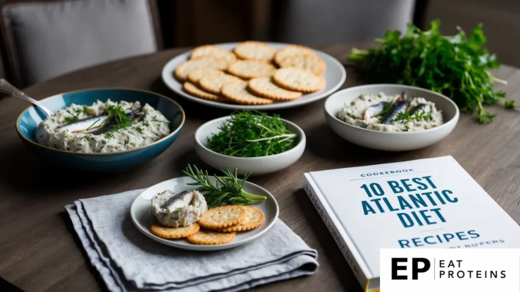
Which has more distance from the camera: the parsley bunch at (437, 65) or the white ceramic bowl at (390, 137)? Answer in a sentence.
That's the parsley bunch.
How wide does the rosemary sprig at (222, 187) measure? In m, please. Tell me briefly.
Something like 0.043 metres.
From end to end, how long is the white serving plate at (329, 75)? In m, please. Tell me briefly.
Approximately 0.269 metres.
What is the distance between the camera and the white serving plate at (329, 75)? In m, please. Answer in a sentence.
That's 1.229 metres.
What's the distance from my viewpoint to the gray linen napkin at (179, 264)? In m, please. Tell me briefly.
Maybe 0.801 metres.
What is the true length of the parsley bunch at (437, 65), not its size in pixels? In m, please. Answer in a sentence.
That's around 0.251 metres.
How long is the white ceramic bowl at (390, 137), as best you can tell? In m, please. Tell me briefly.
0.163 metres end to end.
